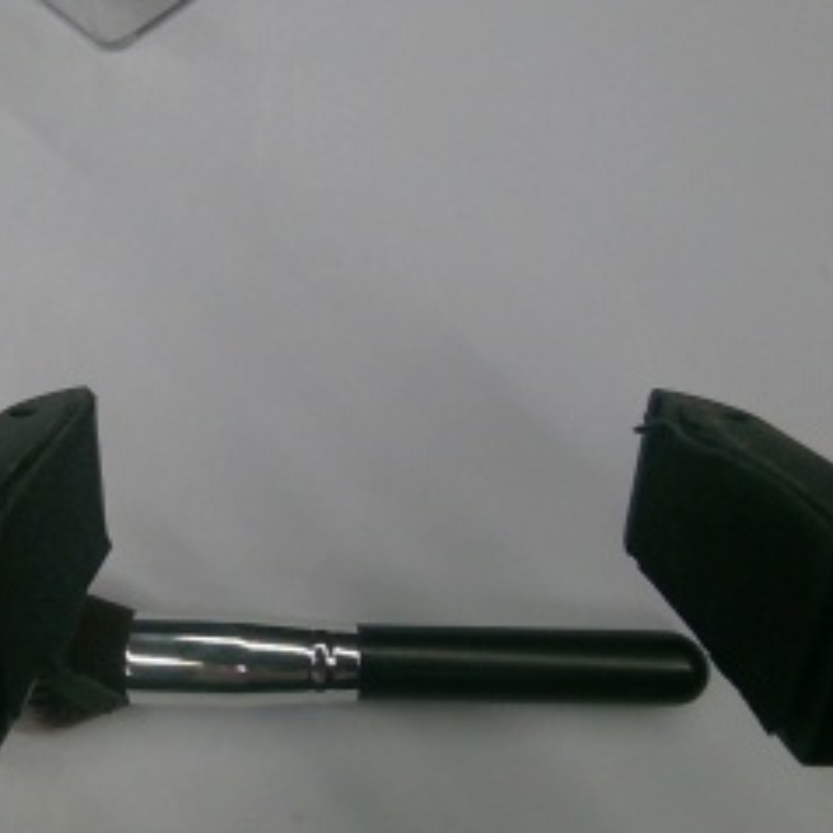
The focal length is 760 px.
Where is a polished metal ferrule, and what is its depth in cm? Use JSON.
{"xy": [232, 663], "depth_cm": 16.6}
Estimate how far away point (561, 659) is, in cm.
16.7
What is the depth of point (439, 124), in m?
0.246
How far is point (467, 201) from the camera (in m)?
0.235
